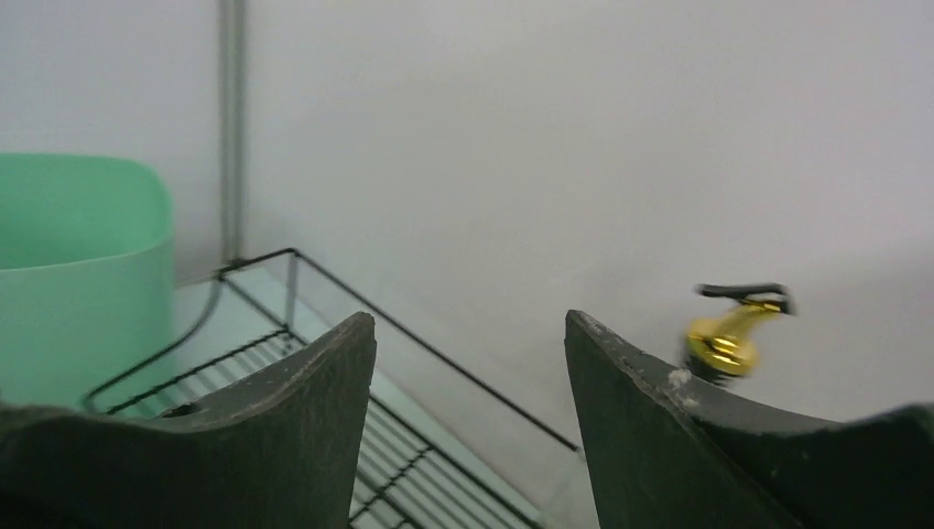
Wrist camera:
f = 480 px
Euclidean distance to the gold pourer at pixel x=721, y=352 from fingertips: 14.4 centimetres
